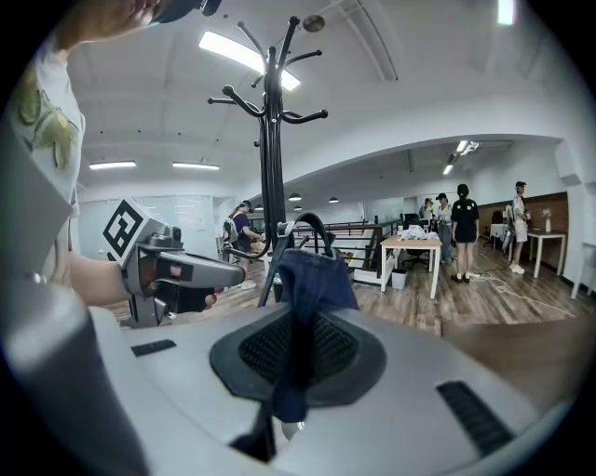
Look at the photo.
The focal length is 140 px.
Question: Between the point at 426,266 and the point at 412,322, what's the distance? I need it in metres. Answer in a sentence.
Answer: A straight line from the point at 426,266 to the point at 412,322 would be 1.942 metres long.

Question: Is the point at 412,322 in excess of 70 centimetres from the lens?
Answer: Yes.

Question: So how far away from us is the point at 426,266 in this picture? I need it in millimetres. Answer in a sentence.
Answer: From the viewpoint of this photo, the point at 426,266 is 2334 millimetres away.

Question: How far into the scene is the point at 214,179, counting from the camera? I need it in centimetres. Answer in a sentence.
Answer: The z-distance from the camera to the point at 214,179 is 435.3 centimetres.

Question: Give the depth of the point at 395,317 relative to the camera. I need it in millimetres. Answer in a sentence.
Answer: The range from the camera to the point at 395,317 is 1247 millimetres.

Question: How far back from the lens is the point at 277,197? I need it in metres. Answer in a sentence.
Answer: The point at 277,197 lies at roughly 0.291 metres from the camera.

